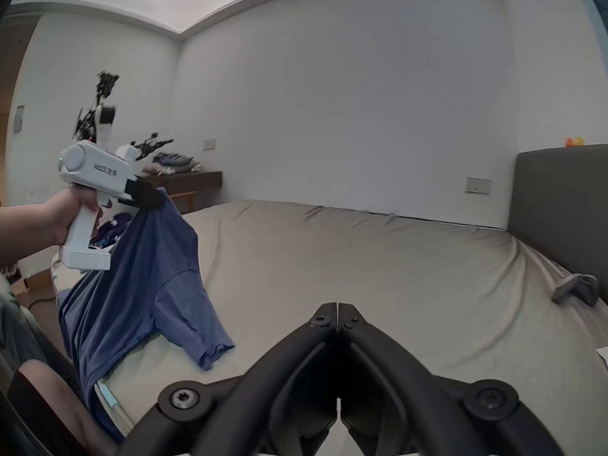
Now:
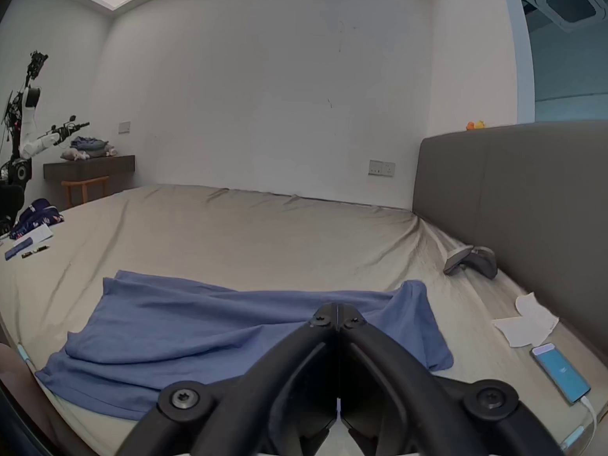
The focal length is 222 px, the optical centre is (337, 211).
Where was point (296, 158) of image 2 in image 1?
[392, 176]
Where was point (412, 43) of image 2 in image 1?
[495, 53]
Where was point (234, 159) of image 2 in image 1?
[326, 176]
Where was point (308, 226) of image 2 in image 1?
[419, 250]
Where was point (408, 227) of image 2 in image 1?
[511, 251]
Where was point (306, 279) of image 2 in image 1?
[442, 314]
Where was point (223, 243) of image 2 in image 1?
[341, 271]
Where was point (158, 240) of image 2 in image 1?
[266, 266]
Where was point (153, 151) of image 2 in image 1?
[237, 165]
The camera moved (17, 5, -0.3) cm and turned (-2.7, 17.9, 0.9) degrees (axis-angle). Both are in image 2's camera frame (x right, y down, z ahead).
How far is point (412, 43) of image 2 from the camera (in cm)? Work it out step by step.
Same point in image 1: (495, 53)
Lens distortion: too large to triangulate
Estimated depth ≈ 122.8 cm
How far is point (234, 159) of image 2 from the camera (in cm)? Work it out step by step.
Same point in image 1: (326, 176)
Lens distortion: too large to triangulate
Estimated depth ≈ 139.7 cm
